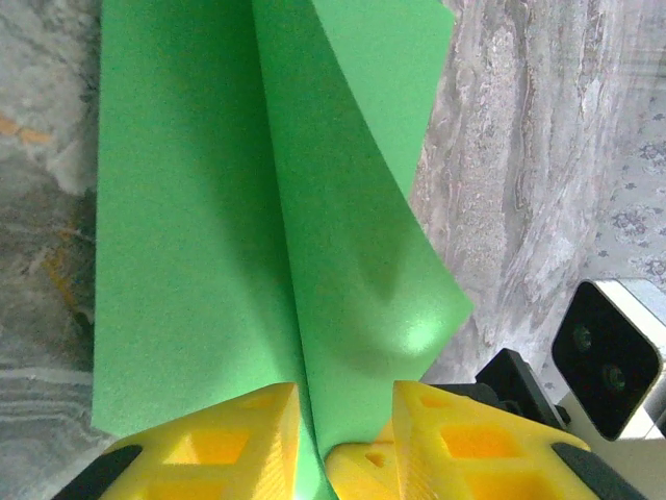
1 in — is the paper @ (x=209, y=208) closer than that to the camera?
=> nope
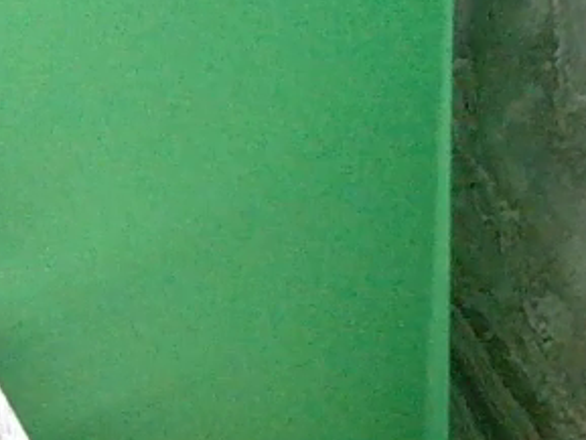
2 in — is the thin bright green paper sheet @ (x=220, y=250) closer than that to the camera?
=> nope
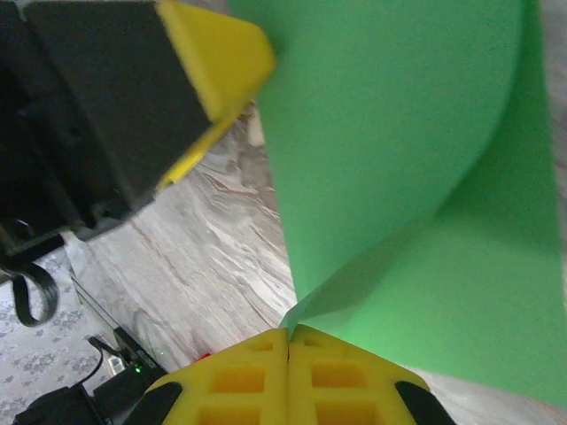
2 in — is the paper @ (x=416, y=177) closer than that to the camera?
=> nope
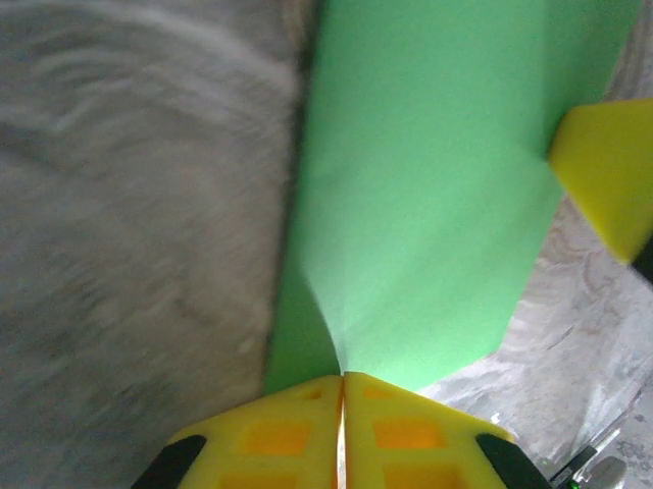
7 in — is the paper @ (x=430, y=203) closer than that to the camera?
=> yep
